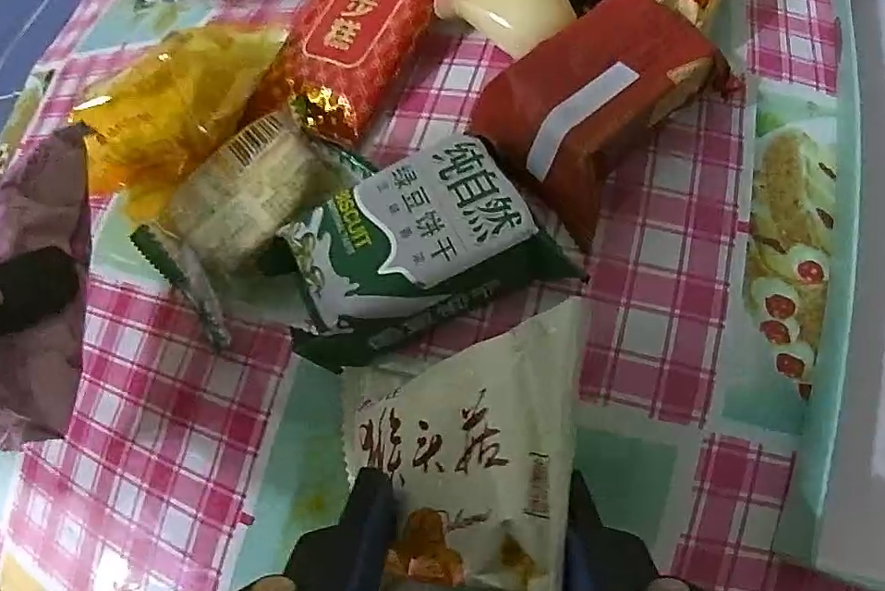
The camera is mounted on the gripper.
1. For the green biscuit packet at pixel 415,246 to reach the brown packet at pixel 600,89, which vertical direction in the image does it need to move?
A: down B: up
B
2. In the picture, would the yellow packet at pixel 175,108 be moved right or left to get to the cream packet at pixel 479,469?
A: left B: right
B
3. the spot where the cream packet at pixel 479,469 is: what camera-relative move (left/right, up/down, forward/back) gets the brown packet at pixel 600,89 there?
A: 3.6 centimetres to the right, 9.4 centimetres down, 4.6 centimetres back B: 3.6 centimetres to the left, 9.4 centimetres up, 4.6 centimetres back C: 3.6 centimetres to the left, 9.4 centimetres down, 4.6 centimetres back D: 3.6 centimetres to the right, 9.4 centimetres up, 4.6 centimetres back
C
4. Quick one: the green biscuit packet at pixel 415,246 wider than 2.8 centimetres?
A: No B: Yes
B
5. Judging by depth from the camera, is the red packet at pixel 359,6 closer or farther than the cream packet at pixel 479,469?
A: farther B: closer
A
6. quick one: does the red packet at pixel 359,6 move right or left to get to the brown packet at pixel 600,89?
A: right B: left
A
